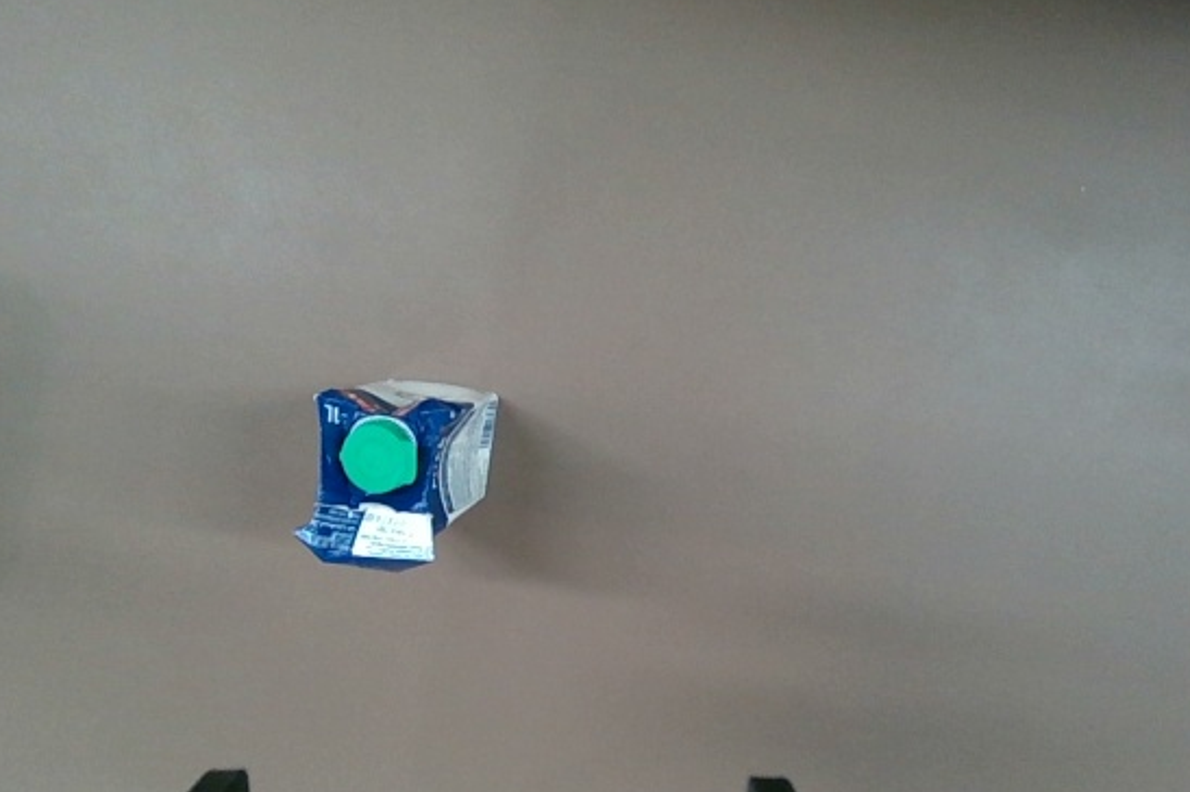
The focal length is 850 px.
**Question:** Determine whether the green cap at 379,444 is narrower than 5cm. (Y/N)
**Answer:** Y

